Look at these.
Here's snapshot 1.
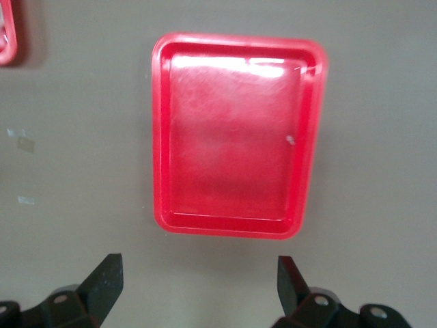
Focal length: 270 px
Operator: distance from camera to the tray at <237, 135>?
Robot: roughly 0.46 metres
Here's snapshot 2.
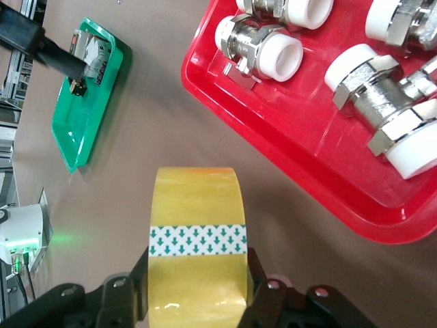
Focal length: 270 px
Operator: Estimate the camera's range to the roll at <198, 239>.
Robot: roughly 0.13 metres
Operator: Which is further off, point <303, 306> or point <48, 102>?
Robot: point <48, 102>
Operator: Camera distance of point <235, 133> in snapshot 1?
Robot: roughly 0.46 metres
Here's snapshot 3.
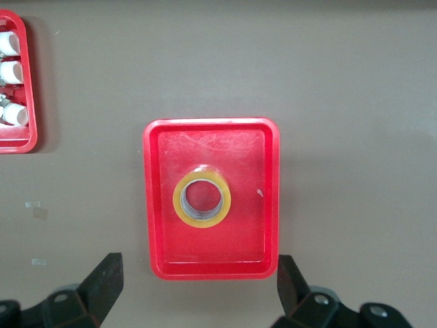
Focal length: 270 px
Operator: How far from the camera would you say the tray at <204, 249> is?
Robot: roughly 0.57 metres
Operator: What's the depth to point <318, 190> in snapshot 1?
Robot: roughly 0.48 metres
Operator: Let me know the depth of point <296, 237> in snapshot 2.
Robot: roughly 0.26 metres
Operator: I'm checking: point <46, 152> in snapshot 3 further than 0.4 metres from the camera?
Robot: yes
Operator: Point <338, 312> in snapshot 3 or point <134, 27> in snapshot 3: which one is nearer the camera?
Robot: point <338, 312> in snapshot 3
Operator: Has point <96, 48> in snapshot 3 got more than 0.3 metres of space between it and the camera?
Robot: yes
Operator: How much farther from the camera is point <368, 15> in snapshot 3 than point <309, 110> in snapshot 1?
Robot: 0.09 metres
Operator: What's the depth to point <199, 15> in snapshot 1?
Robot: roughly 0.41 metres
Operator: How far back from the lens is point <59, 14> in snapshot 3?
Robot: roughly 0.51 metres
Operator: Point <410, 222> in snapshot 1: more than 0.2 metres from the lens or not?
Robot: yes
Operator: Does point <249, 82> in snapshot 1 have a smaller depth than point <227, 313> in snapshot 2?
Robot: no
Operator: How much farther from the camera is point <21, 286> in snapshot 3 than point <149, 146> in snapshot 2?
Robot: 0.13 metres
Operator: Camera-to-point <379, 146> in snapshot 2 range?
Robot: roughly 0.18 metres
